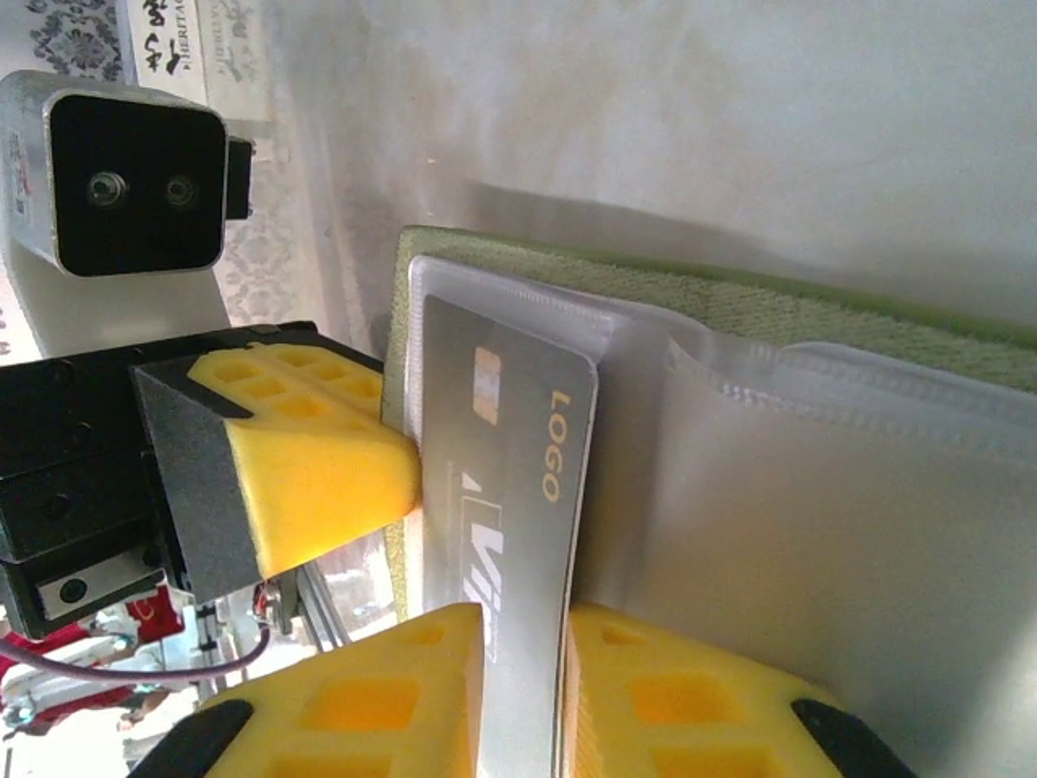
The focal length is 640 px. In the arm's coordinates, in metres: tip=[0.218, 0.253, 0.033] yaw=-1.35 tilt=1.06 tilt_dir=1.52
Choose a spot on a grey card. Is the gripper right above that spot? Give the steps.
Grey card: pixel (504, 470)
Spot straight below the gripper: (610, 606)
Error right in the picture ≈ -0.019 m
Error up in the picture ≈ 0.019 m
Picture right, in the arm's axes = (cos(yaw), sin(yaw)) = (cos(-1.35), sin(-1.35)) = (0.219, -0.976)
Picture up, in the arm's axes = (-sin(yaw), cos(yaw)) = (0.976, 0.219)
Move = error right × picture right + error up × picture up = -0.019 × (0.219, -0.976) + 0.019 × (0.976, 0.219) = (0.014, 0.023) m
Goal = tip + move = (0.218, 0.253) + (0.014, 0.023) = (0.232, 0.276) m
Length of the move = √(0.014² + 0.023²) = 0.027 m
Lined up (within 0.02 m)? 0.027 ≥ 0.02, so no
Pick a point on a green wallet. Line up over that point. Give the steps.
Green wallet: pixel (729, 307)
Spot straight below the gripper: (610, 606)
Error right in the picture ≈ 0.017 m
Error up in the picture ≈ 0.048 m
Picture right, in the arm's axes = (cos(yaw), sin(yaw)) = (cos(-1.35), sin(-1.35)) = (0.219, -0.976)
Picture up, in the arm's axes = (-sin(yaw), cos(yaw)) = (0.976, 0.219)
Move = error right × picture right + error up × picture up = 0.017 × (0.219, -0.976) + 0.048 × (0.976, 0.219) = (0.051, -0.006) m
Goal = tip + move = (0.218, 0.253) + (0.051, -0.006) = (0.269, 0.247) m
Length of the move = √(0.051² + (-0.006)²) = 0.051 m
Already lined up (within 0.02 m)? 0.051 ≥ 0.02, so no
